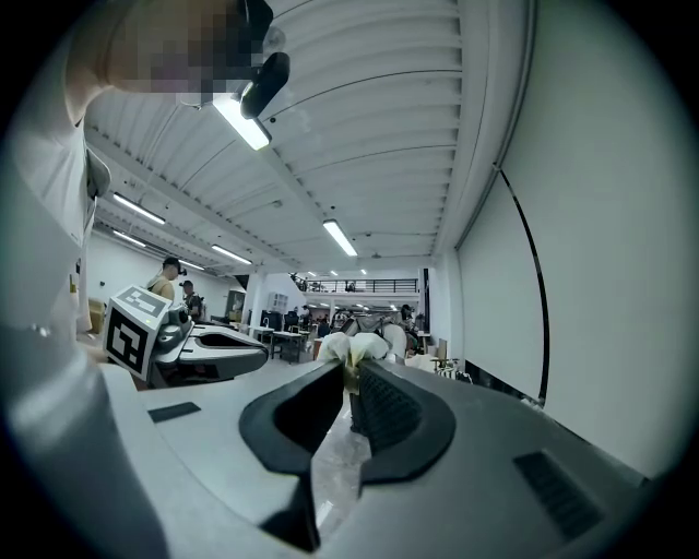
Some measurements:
Prompt: Range to the surface at (276, 263)?
A: 16.90 m
B: 8.76 m
C: 4.54 m
Response: C

Prompt: Estimate the distance from the camera to the surface at (439, 241).
A: 4.49 m
B: 2.74 m
Response: B

Prompt: what is distance of the surface at (239, 166) to the camera
A: 1.56 m
B: 0.45 m
C: 0.83 m
Response: A

